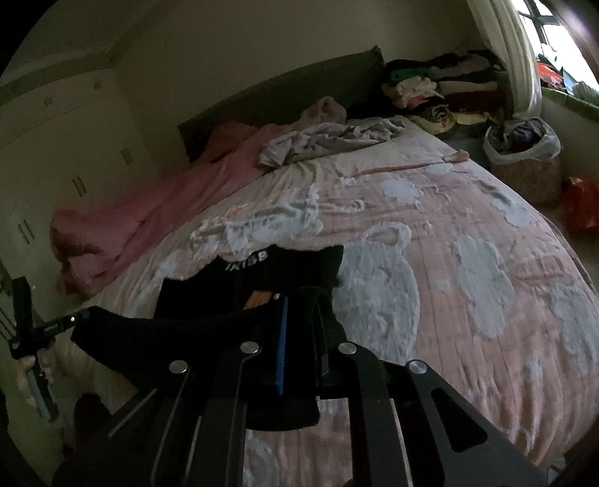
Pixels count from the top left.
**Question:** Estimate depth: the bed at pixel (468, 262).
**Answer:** 26.0 centimeters

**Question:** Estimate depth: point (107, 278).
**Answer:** 76.1 centimeters

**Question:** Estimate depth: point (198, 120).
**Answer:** 198.7 centimeters

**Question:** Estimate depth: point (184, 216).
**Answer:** 95.0 centimeters

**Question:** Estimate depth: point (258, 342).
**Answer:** 8.6 centimeters

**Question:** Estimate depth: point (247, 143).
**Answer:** 138.2 centimeters

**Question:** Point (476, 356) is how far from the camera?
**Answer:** 16.6 centimeters

